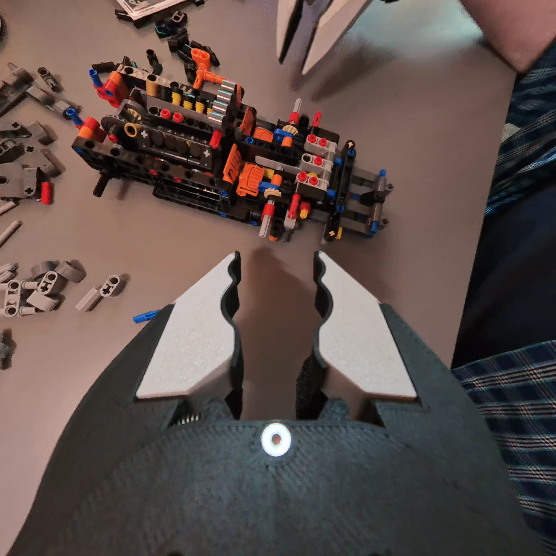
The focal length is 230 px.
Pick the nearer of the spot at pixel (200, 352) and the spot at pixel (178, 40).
spot at pixel (200, 352)
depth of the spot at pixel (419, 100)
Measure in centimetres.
22.5
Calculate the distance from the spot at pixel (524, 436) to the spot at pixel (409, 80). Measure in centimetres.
31.1
